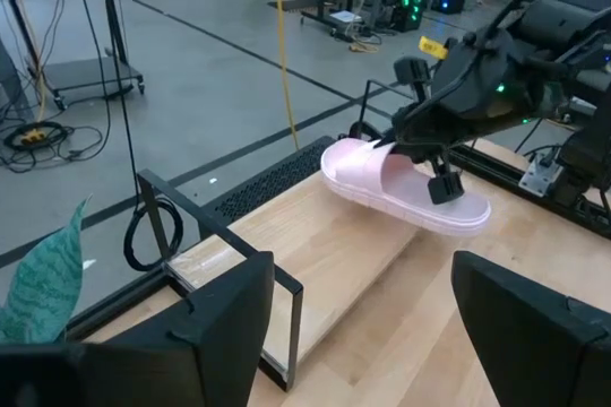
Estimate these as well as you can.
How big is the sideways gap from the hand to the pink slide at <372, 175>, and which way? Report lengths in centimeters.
right: 3.7 cm
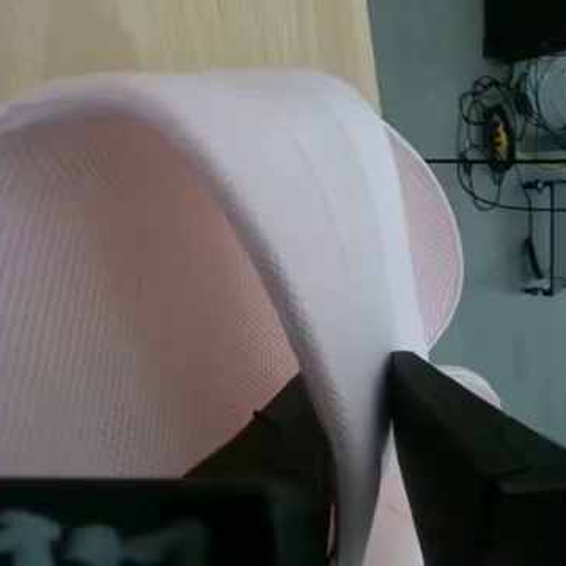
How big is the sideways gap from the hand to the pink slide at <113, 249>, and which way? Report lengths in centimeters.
left: 5.8 cm
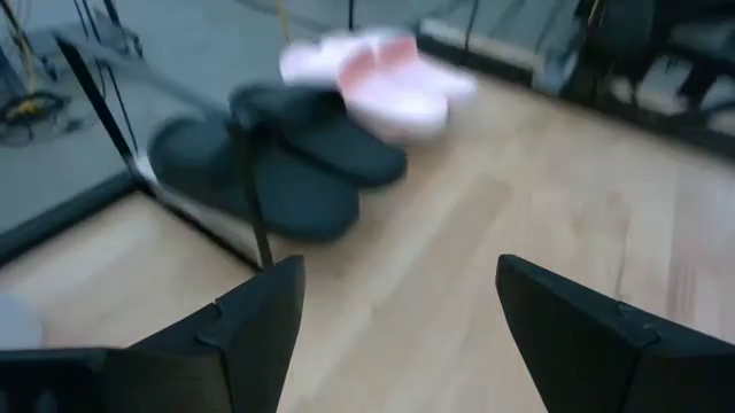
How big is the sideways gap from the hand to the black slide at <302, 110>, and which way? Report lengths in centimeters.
left: 8.6 cm
